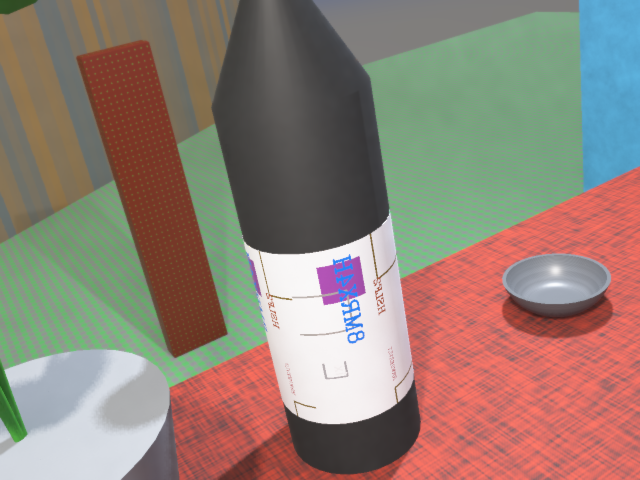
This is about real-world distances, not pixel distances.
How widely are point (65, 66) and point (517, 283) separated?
340.3cm

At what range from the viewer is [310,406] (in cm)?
43.0

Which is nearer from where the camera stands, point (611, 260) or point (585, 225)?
point (611, 260)

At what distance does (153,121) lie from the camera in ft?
6.13

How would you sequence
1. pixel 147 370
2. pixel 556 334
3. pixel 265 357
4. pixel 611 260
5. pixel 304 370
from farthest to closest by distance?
pixel 611 260 > pixel 265 357 > pixel 556 334 > pixel 304 370 > pixel 147 370

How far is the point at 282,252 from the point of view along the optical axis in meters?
0.39

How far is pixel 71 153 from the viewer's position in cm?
360.5

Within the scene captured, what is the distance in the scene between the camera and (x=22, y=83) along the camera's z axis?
131.13 inches

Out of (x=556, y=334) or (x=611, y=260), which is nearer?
(x=556, y=334)

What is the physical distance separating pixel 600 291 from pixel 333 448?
243mm

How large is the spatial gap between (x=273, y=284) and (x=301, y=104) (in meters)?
0.11

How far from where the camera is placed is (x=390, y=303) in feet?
1.36

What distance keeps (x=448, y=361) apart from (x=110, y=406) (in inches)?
10.90

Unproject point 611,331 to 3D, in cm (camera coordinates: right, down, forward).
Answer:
(21.7, 6.8, 53.1)

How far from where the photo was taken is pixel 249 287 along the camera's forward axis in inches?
95.64

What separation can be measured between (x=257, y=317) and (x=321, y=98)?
191.8cm

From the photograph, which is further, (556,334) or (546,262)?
(546,262)

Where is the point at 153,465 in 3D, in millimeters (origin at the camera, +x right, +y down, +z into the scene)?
(-72, 98, 310)

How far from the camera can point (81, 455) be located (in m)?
0.31

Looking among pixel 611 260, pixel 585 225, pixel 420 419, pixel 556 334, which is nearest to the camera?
pixel 420 419

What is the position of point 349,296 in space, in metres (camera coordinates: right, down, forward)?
(0.016, 0.031, 0.394)

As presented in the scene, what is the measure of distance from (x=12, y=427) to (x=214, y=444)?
19.4 cm

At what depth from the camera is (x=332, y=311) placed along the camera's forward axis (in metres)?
0.40
